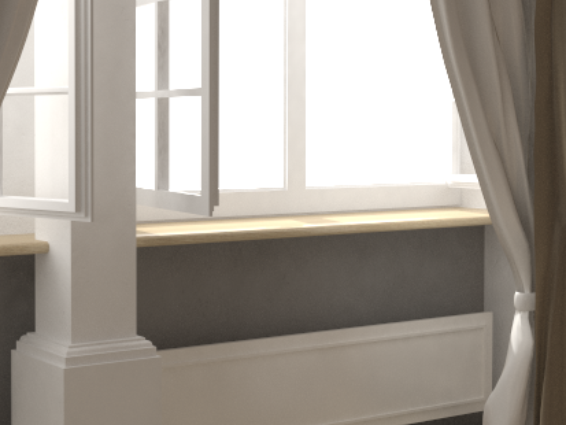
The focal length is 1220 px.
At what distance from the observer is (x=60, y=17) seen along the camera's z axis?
3.11 metres

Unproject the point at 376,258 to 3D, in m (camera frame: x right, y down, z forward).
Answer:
(0.32, 0.16, 4.29)

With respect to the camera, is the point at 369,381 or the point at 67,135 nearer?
the point at 67,135

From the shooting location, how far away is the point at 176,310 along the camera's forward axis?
378 centimetres

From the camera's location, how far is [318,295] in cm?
414

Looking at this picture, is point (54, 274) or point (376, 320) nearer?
point (54, 274)

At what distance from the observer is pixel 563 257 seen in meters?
3.62

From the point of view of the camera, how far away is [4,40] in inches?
101

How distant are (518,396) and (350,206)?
0.99m

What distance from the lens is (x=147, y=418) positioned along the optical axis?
3.24 meters

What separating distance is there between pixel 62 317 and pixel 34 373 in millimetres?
173

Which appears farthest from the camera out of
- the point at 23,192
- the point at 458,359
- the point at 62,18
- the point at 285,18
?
the point at 458,359

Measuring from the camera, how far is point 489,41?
3487 mm

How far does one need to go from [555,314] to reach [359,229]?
2.11 feet

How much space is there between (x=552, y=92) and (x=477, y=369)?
126 cm

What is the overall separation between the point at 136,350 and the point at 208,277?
0.67 m

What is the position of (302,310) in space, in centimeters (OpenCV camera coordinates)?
(6, 32, 410)

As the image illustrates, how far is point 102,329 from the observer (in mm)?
3188

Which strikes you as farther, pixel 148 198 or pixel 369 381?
pixel 369 381

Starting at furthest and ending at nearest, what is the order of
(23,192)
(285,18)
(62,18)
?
(285,18)
(23,192)
(62,18)

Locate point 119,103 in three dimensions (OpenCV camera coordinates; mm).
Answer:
(-429, -287, 3179)

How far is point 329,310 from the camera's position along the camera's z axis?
4172 mm

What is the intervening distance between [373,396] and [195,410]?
0.72 m
